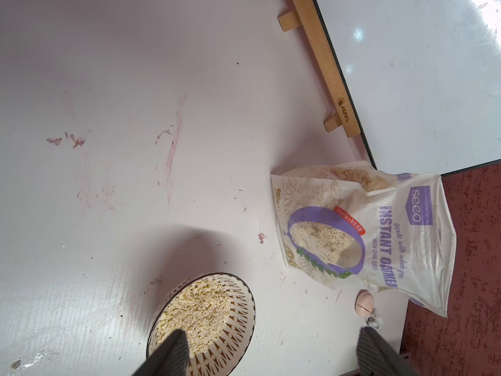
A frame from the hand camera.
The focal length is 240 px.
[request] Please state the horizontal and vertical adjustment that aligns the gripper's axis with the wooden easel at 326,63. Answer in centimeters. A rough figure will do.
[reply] right 7 cm and up 10 cm
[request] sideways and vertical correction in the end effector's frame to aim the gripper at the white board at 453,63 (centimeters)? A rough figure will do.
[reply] right 23 cm and up 10 cm
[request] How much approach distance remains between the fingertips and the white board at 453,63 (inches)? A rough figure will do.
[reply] 11 in
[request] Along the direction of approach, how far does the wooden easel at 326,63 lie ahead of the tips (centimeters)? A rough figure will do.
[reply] 31 cm
